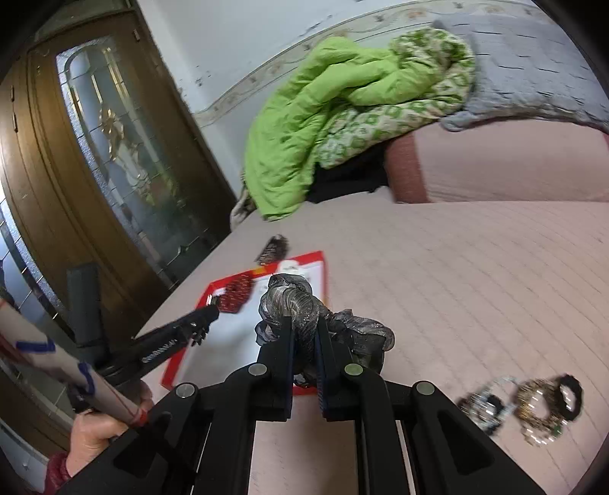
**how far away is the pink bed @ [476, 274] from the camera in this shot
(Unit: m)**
~0.27m.

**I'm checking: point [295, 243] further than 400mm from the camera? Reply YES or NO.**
YES.

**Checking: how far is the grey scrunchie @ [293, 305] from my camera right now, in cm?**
~13cm.

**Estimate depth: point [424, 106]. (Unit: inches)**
~16in.

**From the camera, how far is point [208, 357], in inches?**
~13in.

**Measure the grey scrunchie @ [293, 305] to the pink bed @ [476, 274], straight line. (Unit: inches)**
~12in.

